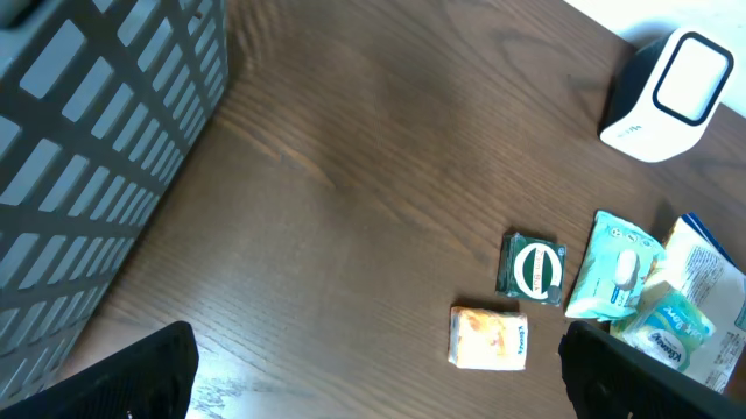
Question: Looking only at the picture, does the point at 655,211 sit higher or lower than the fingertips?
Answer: In the picture, the point at 655,211 appears higher than the fingertips.

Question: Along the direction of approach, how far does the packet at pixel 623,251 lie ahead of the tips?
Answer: Looks like 26.7 cm.

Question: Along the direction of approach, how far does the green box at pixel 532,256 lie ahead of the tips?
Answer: Looks like 25.2 cm.

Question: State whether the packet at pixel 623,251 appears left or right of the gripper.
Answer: Right, judging by the image.

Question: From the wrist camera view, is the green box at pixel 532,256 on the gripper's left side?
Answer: No

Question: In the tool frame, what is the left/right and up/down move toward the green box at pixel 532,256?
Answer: Move the gripper 15.8 cm right and 13.8 cm down.

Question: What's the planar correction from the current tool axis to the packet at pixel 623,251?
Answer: Aligning the claw with the packet at pixel 623,251 in gripper coordinates takes 26.1 cm right and 14.1 cm down.

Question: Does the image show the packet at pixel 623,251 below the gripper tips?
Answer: No.

